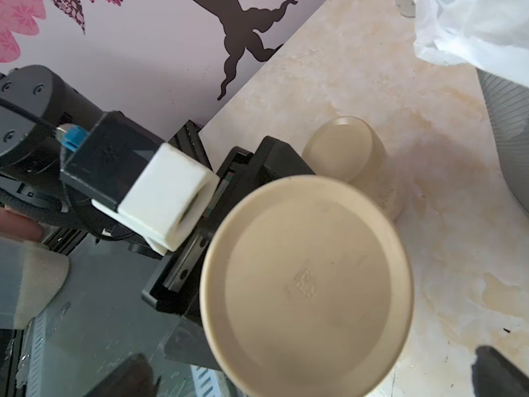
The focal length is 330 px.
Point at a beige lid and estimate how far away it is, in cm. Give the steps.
Pixel: (306, 278)
Endpoints: (204, 328), (408, 261)
Span in the image = sqrt((408 - 204)**2 + (328 - 261)**2) = 215 px
True span ~ 8.0 cm
Depth = focal length * true span / span in the image = 330 * 8.0 / 215 = 12.3 cm
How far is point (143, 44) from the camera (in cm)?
60.7
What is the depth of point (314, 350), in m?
0.121
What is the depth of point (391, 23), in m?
0.532
